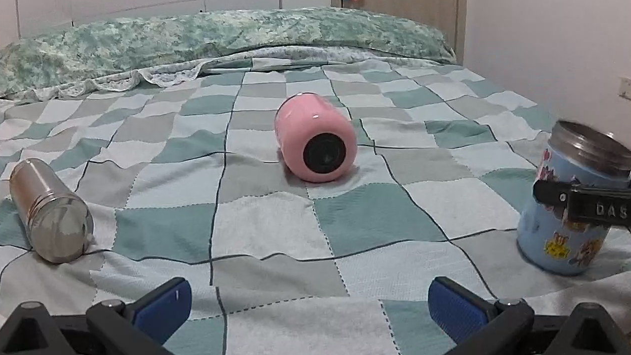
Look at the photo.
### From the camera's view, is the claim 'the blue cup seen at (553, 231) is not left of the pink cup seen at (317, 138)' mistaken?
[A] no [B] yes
[A] no

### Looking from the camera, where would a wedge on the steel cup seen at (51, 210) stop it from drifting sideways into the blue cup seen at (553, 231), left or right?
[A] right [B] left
[A] right

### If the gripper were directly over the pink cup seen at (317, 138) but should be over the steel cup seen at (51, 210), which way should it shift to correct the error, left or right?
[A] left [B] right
[A] left

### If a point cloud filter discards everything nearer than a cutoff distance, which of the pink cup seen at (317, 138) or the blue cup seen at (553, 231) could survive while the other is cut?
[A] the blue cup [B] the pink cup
[B] the pink cup

